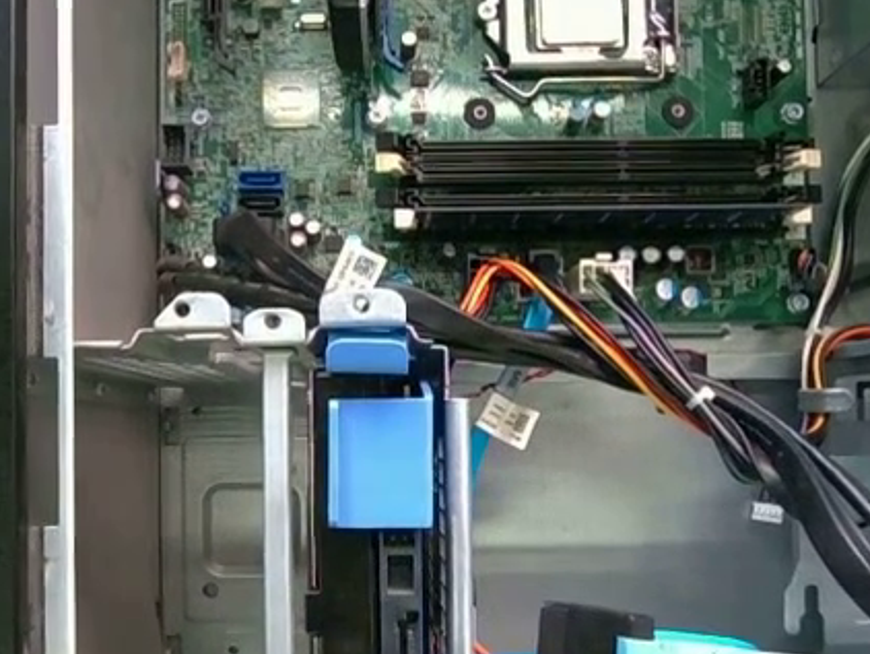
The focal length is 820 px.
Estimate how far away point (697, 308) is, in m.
0.305
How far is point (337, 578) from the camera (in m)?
0.168
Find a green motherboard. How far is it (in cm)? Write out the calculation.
Pixel: (256, 89)
Endpoints: (163, 117), (807, 117)
Size in pixels = 807 - 163 = 644 px
True size: about 24.2 cm
Distance = focal length * true size / size in pixels = 820 * 24.2 / 644 = 30.8 cm
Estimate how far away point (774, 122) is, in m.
0.306
